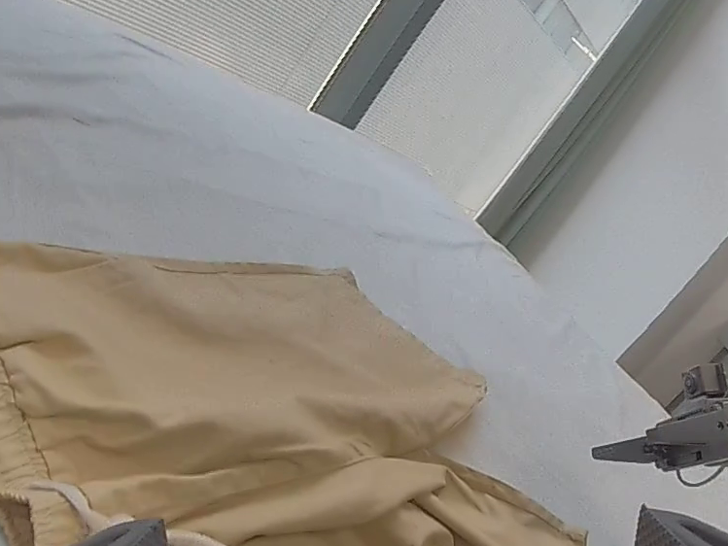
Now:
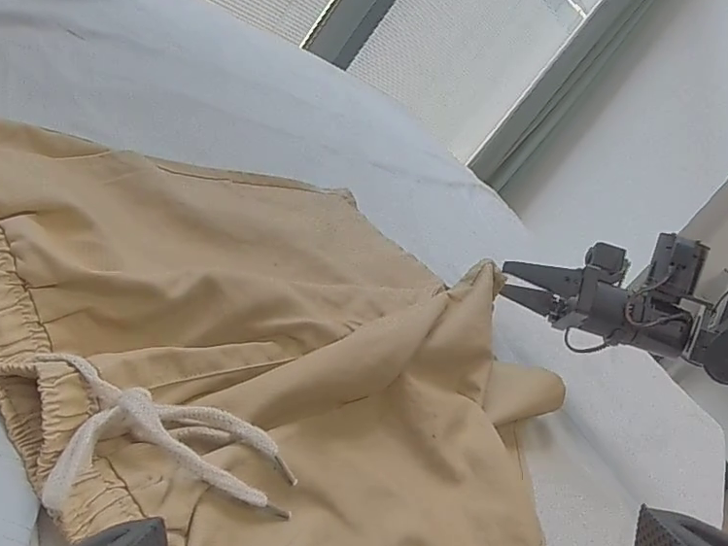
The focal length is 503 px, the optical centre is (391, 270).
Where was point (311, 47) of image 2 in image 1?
[320, 106]
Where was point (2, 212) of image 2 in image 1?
[2, 343]
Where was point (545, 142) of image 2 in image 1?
[557, 188]
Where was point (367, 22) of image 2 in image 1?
[378, 76]
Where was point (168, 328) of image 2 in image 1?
[160, 455]
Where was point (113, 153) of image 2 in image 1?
[109, 263]
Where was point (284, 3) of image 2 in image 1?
[293, 59]
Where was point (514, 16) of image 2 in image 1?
[522, 65]
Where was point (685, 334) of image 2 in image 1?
moved
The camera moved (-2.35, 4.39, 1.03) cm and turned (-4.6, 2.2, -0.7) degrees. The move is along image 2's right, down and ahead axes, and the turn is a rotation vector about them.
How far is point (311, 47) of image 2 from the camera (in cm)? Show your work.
In image 1: (320, 106)
Lens distortion: too large to triangulate
Estimated depth ≈ 150.1 cm
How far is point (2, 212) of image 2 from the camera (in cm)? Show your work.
In image 1: (2, 343)
Lens distortion: too large to triangulate
Estimated depth ≈ 19.0 cm
